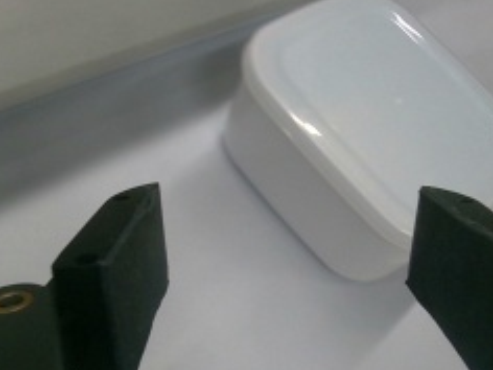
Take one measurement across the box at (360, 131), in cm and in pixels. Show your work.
Physical size ≈ 12.0 cm
Endpoints: (274, 211), (447, 52)
Size in pixels = √((447 − 274)² + (211 − 52)²) = 235 px
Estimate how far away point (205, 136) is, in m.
0.237
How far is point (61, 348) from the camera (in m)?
0.066
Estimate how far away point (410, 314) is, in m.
0.231
